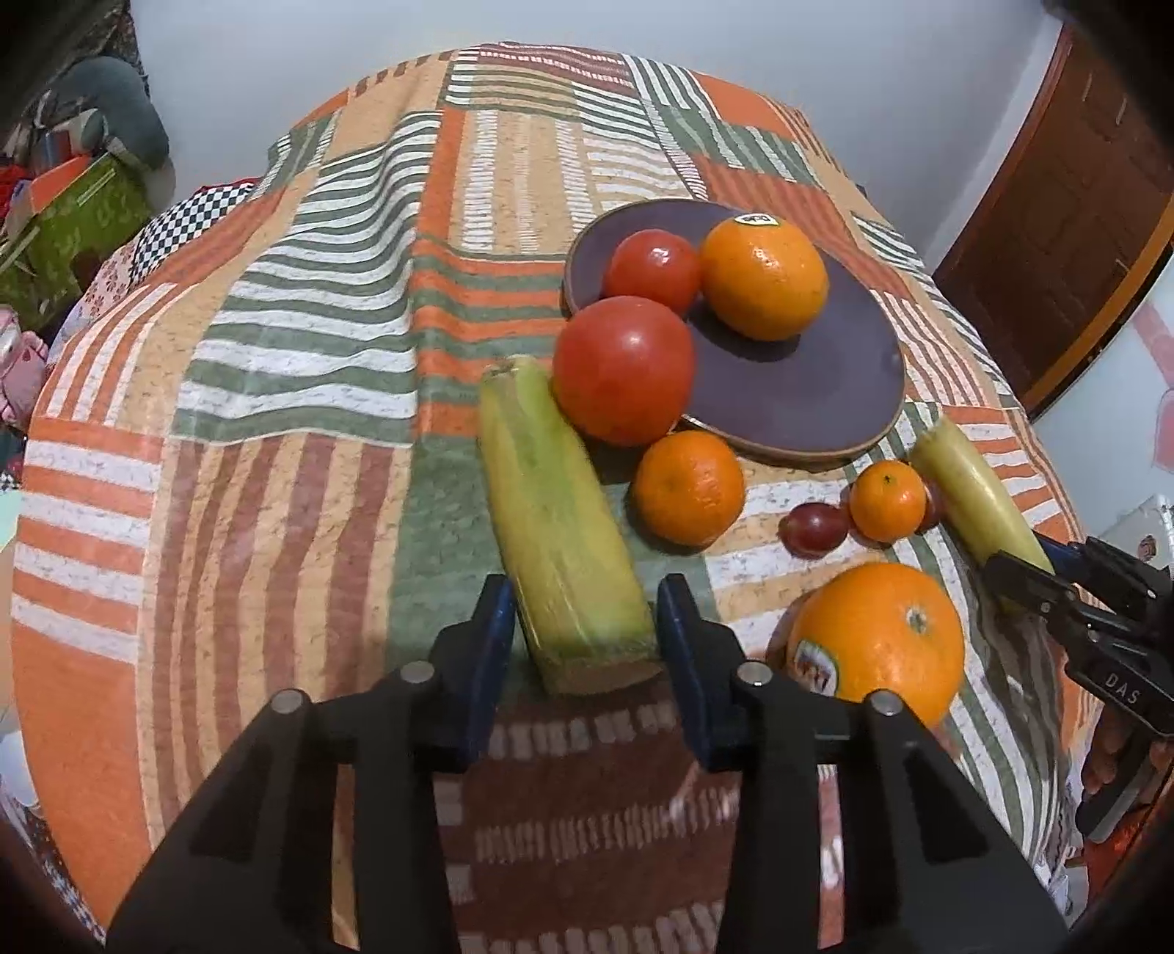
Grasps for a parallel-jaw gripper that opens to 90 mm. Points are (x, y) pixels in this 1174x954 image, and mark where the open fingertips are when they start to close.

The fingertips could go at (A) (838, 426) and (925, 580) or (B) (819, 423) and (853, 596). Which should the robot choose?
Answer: A

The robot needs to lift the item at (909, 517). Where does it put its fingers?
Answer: [[845, 451], [905, 567]]

